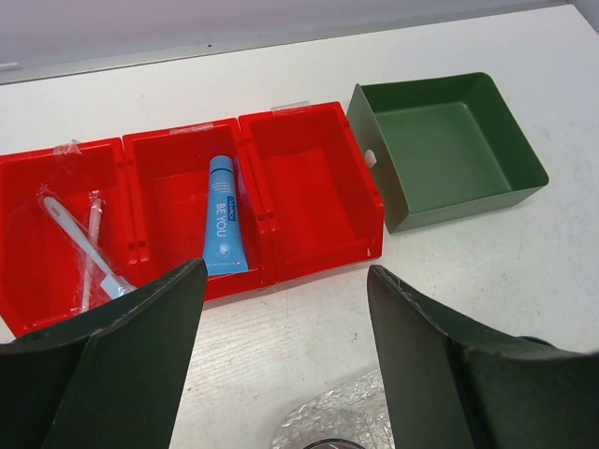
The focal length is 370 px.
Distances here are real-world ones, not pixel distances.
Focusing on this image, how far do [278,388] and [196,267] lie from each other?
0.276 metres

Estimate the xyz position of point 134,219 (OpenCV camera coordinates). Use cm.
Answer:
(-15.1, -0.9, 33.9)

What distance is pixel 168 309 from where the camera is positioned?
0.355 feet

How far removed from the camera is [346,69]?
1.805ft

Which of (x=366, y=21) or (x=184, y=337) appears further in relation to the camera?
(x=366, y=21)

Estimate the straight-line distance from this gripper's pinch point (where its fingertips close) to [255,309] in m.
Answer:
0.261

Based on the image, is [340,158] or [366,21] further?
[366,21]

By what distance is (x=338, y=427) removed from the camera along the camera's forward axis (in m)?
0.359

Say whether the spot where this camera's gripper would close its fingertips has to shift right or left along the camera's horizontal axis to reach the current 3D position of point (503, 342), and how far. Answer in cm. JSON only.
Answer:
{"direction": "right", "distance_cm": 4.5}

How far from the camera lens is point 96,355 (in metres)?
0.071

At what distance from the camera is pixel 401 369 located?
9.7cm

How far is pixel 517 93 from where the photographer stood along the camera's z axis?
57.2 centimetres

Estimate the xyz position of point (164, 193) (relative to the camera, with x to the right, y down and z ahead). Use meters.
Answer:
(-0.157, -0.042, 0.432)

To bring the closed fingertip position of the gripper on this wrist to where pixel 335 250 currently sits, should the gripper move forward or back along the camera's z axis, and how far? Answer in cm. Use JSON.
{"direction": "forward", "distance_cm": 23.6}

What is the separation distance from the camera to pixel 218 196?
40.0 centimetres

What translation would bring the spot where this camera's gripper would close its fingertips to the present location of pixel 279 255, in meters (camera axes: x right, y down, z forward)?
(-0.013, 0.010, 0.214)

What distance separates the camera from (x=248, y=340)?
0.384 m

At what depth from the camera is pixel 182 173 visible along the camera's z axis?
44.1 cm

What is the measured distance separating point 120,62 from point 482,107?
0.515m

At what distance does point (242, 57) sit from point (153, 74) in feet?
0.421

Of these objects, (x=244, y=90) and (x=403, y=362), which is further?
(x=244, y=90)

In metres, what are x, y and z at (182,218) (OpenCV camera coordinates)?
(-0.134, -0.012, 0.425)

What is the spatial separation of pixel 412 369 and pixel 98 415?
0.069 metres

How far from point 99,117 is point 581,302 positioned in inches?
25.41

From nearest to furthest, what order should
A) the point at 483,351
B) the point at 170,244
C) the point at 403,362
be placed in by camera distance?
1. the point at 483,351
2. the point at 403,362
3. the point at 170,244

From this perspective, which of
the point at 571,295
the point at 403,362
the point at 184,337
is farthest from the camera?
the point at 571,295

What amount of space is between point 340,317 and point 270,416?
12.2 centimetres
